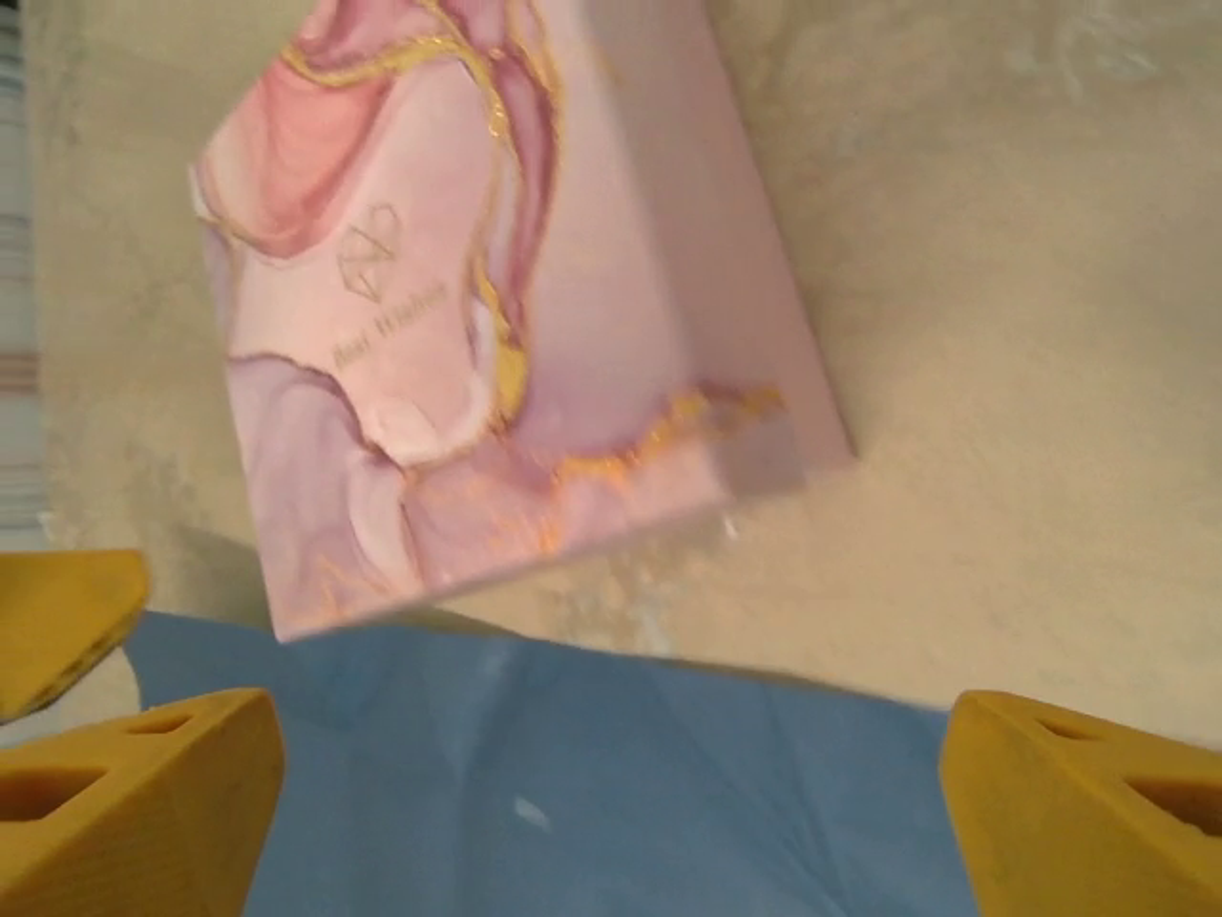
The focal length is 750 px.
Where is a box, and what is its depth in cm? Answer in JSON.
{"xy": [520, 344], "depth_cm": 14.7}
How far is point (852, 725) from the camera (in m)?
0.182
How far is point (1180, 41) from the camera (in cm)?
13.9
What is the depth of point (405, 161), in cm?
16.7
